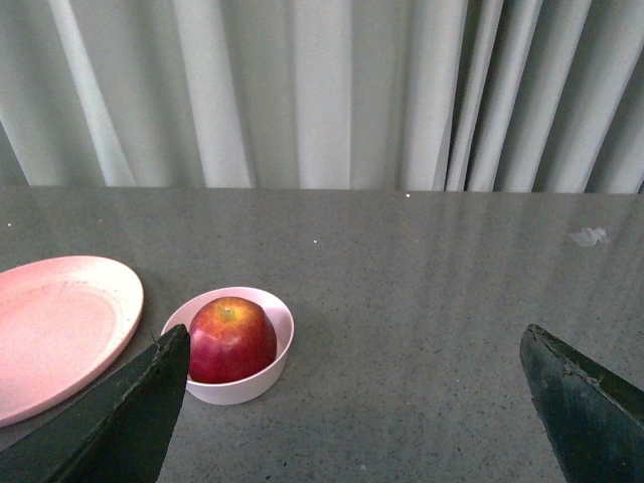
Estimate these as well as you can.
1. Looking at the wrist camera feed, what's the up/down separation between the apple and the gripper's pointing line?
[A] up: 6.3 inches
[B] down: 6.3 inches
B
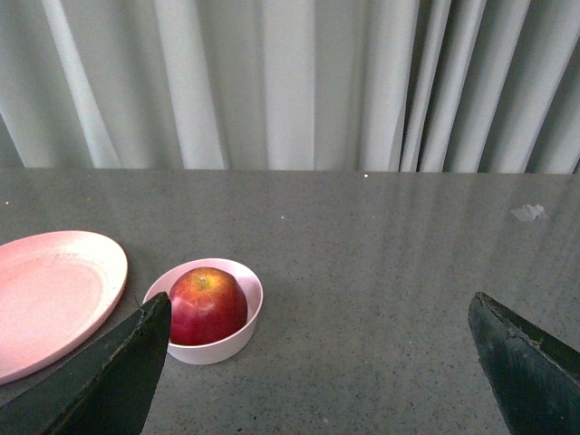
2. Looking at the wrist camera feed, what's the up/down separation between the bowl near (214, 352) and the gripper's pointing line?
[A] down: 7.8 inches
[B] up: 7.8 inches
A
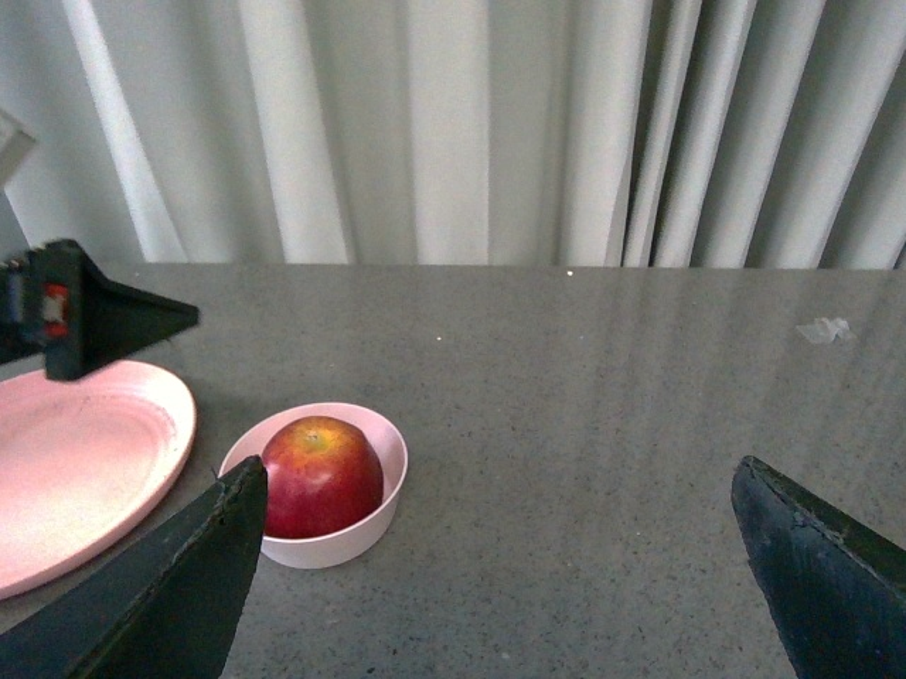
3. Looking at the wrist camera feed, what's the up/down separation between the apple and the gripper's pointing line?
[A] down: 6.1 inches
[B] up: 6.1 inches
A
